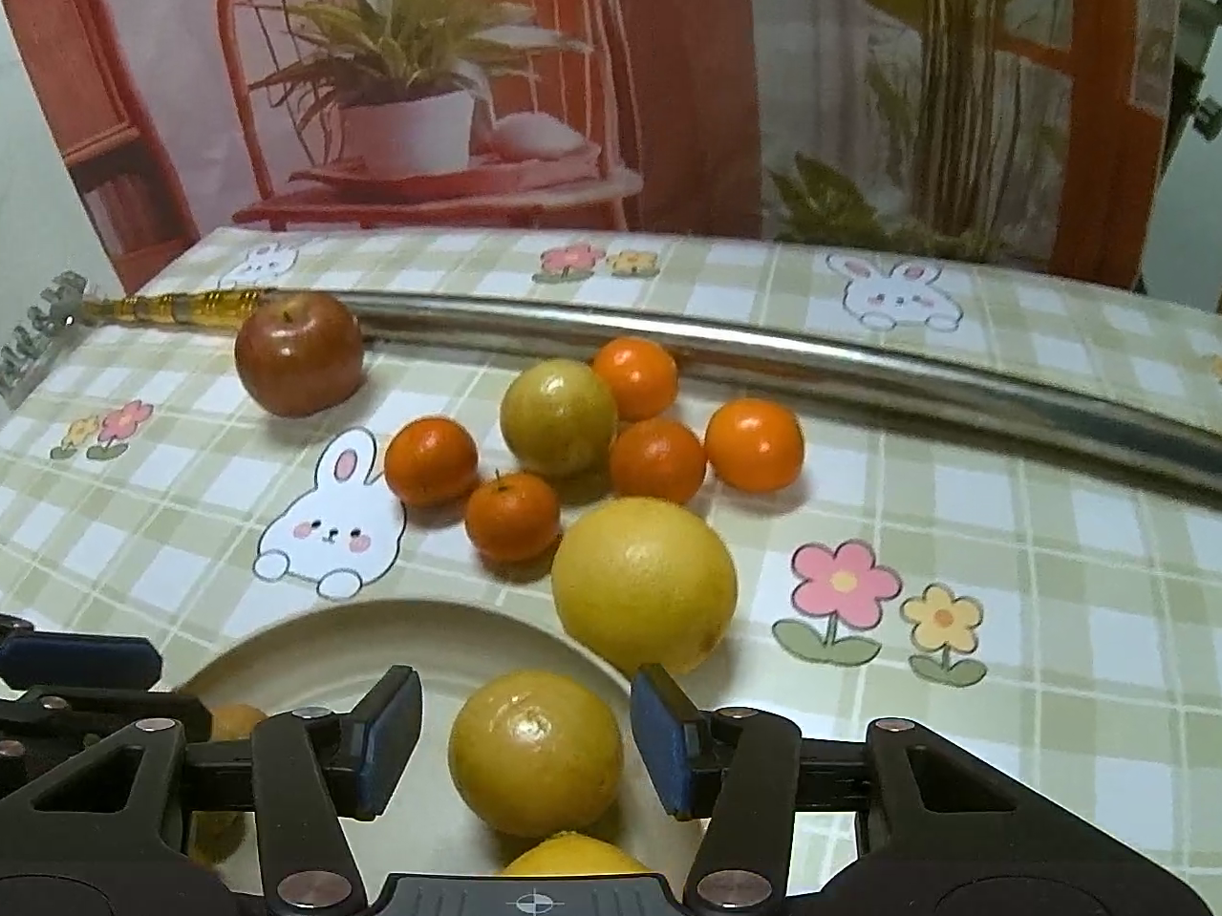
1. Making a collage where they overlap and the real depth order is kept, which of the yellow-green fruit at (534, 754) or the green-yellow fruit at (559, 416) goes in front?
the yellow-green fruit
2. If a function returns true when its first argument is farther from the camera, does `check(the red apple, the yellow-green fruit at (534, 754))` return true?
yes
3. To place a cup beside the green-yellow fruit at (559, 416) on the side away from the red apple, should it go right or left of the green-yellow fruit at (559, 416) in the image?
right
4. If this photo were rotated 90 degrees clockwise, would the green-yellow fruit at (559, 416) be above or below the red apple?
below
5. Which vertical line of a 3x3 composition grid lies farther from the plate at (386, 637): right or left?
right
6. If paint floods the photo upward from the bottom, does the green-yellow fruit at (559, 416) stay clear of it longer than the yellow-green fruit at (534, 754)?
yes
